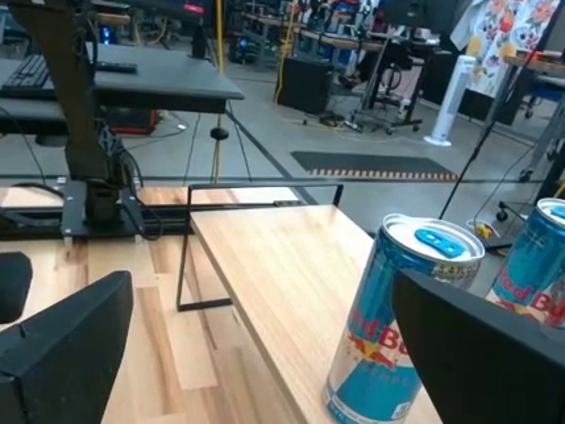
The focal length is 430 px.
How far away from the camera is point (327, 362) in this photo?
324 mm

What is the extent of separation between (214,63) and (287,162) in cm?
198.9

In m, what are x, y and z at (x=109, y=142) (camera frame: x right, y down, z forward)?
(-0.245, -0.098, 0.579)

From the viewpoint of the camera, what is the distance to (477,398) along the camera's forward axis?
0.082 m

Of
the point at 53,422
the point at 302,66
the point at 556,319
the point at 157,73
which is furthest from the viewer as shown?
the point at 302,66

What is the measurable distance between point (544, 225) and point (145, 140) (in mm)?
3251

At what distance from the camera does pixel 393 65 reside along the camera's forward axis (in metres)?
4.654

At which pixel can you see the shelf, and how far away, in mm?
[283,275], 412 mm

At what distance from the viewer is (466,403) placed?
85mm

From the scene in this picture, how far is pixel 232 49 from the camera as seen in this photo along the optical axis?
5986 mm

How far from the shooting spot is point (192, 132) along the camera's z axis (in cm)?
358.2

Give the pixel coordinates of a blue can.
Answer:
(373,327)

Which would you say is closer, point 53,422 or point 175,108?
point 53,422

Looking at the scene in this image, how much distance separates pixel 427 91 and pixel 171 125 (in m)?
3.154

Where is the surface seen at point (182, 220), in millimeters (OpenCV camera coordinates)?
(-174, 15, 724)

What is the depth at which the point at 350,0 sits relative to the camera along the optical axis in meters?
4.965

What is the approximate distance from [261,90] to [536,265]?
5.226 metres

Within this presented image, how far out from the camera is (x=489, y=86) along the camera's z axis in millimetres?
5016

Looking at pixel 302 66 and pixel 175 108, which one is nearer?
pixel 175 108
